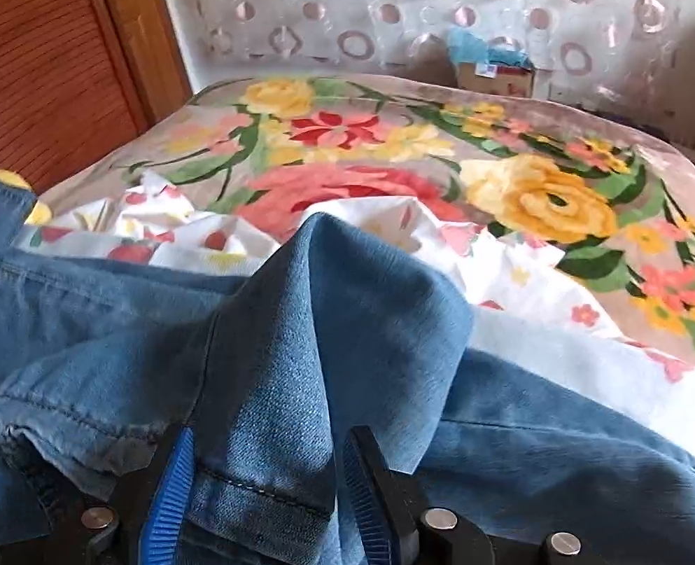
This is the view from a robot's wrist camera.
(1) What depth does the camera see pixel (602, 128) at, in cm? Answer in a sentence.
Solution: The distance between the lens and pixel (602, 128) is 101.2 cm.
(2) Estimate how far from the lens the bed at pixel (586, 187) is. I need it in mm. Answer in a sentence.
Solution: The bed at pixel (586, 187) sits 810 mm from the camera.
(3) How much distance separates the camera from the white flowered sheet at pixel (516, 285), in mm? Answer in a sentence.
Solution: From the viewpoint of this photo, the white flowered sheet at pixel (516, 285) is 494 mm away.
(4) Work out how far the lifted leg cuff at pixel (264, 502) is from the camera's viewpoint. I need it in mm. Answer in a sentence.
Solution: Looking through the camera, the lifted leg cuff at pixel (264, 502) is about 107 mm away.
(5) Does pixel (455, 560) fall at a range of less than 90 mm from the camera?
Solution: yes
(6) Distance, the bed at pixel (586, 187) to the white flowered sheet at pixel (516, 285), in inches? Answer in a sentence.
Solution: The distance of the bed at pixel (586, 187) from the white flowered sheet at pixel (516, 285) is about 19.1 in.
